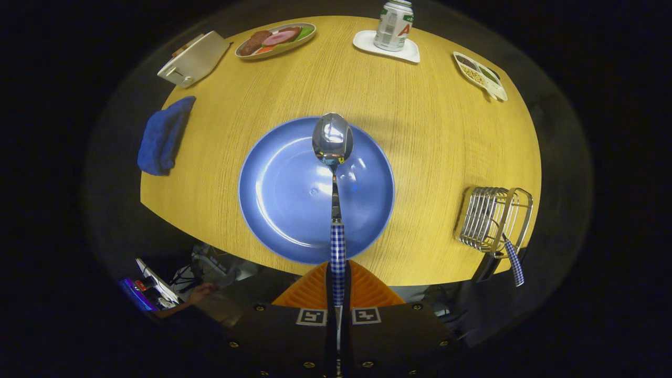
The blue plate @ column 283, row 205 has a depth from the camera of 0.227 m.
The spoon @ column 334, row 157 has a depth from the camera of 0.159 m.
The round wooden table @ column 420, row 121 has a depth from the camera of 0.219 m.
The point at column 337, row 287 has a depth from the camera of 0.115 m.
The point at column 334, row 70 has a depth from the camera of 0.219 m.
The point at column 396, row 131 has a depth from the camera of 0.223 m.
